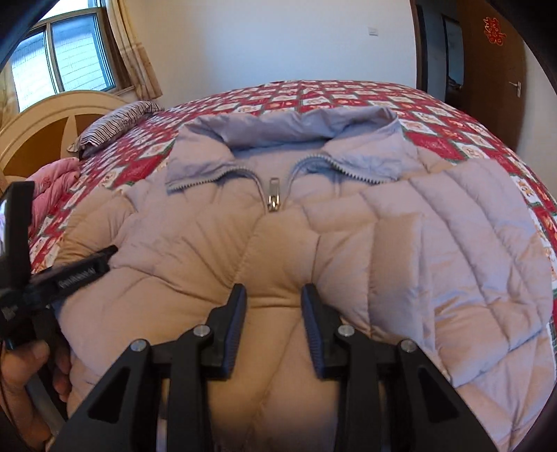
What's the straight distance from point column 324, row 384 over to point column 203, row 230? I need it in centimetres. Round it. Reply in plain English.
The straight-line distance between point column 324, row 384 and point column 203, row 230 is 13 centimetres.
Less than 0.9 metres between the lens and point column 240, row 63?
no
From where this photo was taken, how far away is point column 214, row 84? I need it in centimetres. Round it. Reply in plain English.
Relative to the camera, point column 214, row 84 sits at a depth of 155 centimetres.
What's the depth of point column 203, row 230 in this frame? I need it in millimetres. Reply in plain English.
Relative to the camera, point column 203, row 230 sits at a depth of 150 millimetres.
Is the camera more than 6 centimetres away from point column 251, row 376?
yes
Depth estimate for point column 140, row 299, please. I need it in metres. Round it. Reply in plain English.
Relative to the camera, point column 140, row 299 sits at a depth of 0.12 metres.
